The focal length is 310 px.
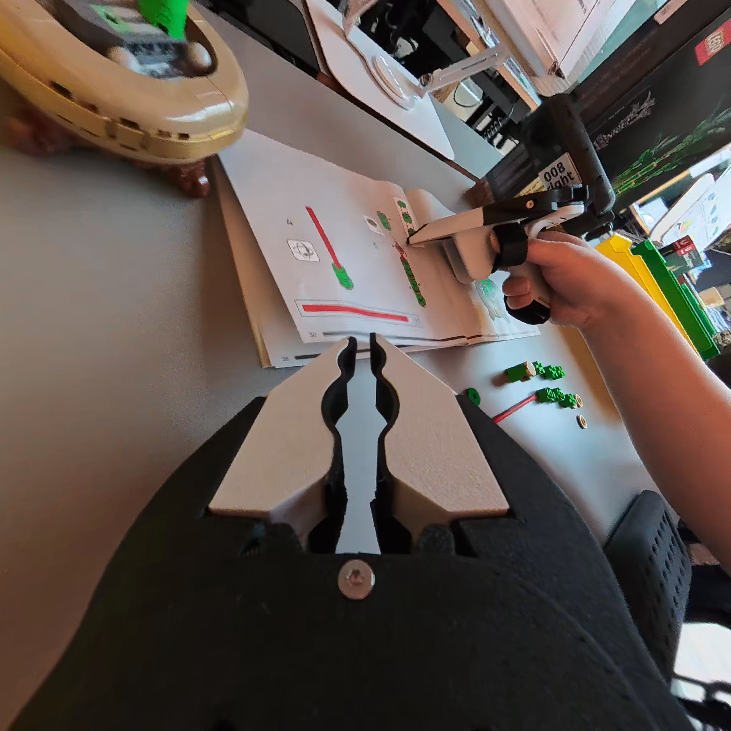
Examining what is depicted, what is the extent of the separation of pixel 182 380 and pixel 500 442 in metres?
0.13

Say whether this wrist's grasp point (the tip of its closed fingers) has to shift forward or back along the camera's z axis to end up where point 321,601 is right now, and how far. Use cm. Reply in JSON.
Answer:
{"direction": "back", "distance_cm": 10.5}

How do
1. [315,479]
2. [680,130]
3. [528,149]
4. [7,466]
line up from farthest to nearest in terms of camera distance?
[680,130] → [528,149] → [7,466] → [315,479]

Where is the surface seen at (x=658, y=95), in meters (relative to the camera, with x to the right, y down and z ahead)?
(0.310, -0.286, 0.324)

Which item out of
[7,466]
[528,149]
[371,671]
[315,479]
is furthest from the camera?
[528,149]

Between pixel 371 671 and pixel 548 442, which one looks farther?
pixel 548 442

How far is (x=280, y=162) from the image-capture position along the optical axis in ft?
0.73

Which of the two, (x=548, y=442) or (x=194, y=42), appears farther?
(x=548, y=442)

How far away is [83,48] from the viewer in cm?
10.3

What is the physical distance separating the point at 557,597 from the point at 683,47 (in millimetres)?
493

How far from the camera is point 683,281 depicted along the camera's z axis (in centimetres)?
145.8

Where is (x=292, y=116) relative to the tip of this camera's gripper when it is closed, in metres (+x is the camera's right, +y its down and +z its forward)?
(-0.060, -0.192, 0.101)

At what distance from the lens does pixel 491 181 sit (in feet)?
1.45

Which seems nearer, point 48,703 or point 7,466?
point 48,703

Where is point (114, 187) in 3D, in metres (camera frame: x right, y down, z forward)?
(-0.120, -0.085, 0.147)

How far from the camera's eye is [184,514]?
0.06 metres

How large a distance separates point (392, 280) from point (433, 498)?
20.8 centimetres

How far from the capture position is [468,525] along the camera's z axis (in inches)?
2.43

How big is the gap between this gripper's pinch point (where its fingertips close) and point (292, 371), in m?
0.05

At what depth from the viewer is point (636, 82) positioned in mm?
313

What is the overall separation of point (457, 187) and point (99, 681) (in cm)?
51.4

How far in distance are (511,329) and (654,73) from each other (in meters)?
0.28

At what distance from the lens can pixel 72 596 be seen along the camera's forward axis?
0.310 ft

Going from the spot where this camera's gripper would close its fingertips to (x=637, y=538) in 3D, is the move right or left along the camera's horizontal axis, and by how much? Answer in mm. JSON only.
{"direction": "right", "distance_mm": 280}

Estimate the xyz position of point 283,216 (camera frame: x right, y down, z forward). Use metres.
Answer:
(-0.055, -0.100, 0.206)

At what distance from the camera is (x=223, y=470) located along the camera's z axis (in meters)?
0.07
